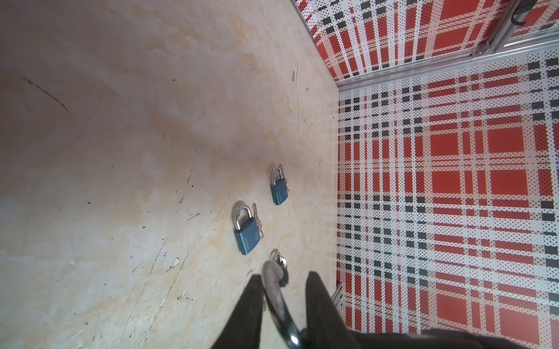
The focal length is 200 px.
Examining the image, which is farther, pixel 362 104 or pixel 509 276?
pixel 362 104

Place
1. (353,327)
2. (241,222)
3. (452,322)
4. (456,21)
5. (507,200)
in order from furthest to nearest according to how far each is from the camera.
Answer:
(353,327) → (452,322) → (507,200) → (456,21) → (241,222)

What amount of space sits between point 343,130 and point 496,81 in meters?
0.464

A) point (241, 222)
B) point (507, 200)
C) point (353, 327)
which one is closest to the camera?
point (241, 222)

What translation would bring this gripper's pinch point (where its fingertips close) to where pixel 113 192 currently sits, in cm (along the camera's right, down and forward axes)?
(-13.5, -3.6, 6.2)

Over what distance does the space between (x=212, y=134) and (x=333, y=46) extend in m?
0.571

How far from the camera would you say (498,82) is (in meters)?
0.593

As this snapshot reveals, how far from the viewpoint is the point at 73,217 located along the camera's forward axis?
137mm

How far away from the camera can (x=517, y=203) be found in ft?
1.806

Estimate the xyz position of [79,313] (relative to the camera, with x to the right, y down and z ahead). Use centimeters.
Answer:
(-14.5, 9.3, 13.9)

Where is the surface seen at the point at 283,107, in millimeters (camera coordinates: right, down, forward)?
(0, -122, 392)

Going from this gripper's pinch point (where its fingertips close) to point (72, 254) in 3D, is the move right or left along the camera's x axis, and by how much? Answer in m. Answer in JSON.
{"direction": "left", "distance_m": 0.146}

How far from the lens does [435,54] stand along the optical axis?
63.8 cm

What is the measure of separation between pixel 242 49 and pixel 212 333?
357 mm

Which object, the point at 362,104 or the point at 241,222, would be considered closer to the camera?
the point at 241,222

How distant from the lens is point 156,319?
0.600ft

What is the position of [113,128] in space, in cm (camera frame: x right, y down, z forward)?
(-13.6, -3.3, 15.7)

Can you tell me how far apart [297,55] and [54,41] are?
408mm

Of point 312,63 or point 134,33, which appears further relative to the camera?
point 312,63

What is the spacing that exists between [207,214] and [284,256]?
21.2cm

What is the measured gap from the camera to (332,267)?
2.193 feet

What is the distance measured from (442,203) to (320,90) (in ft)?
1.694

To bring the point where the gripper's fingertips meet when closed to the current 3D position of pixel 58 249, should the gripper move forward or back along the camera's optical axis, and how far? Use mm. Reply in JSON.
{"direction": "forward", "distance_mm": 37}

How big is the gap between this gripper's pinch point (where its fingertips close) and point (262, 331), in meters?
0.301

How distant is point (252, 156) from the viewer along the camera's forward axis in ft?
1.012

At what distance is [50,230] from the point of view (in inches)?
5.04

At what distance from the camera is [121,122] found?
0.531 feet
